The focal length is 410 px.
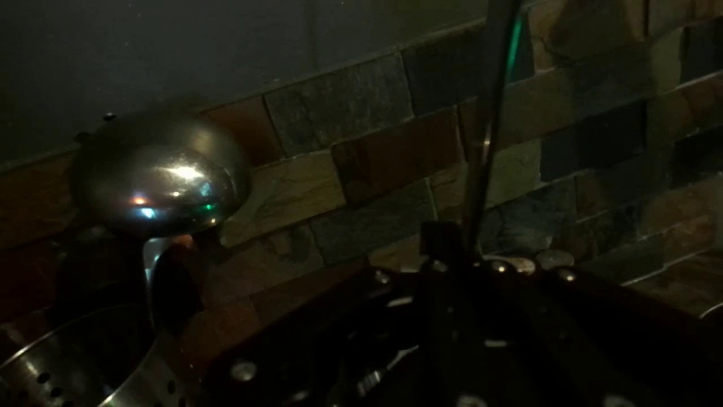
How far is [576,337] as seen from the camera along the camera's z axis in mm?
88

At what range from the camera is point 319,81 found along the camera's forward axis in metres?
0.284

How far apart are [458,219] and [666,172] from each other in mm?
210

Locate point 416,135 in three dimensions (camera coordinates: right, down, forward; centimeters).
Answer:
(3.9, -5.3, 31.3)

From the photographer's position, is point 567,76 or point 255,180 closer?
point 255,180

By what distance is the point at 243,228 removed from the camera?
0.998 feet

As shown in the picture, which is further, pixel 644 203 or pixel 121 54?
pixel 644 203

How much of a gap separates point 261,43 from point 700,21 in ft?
1.132

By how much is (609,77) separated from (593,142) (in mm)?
53

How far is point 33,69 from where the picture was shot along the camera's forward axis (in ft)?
0.823

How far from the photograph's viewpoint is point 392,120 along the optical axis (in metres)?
0.305

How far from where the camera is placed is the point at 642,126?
1.180 feet

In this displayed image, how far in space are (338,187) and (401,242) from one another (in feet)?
0.247

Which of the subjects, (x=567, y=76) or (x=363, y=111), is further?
(x=567, y=76)

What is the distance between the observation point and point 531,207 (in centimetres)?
36.6

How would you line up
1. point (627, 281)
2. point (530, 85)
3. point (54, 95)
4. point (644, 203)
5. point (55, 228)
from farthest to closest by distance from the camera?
point (627, 281) > point (644, 203) > point (530, 85) > point (55, 228) > point (54, 95)

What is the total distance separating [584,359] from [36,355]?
345 mm

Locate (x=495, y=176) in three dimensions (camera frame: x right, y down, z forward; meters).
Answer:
(0.109, -0.024, 0.345)

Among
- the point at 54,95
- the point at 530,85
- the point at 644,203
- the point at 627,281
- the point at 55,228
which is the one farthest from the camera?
the point at 627,281

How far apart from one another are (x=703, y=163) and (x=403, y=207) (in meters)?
0.299

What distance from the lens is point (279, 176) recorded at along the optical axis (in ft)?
0.980

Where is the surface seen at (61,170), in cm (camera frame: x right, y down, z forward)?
(-19.5, -2.2, 26.7)

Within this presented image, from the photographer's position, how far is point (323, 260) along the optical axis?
336 mm
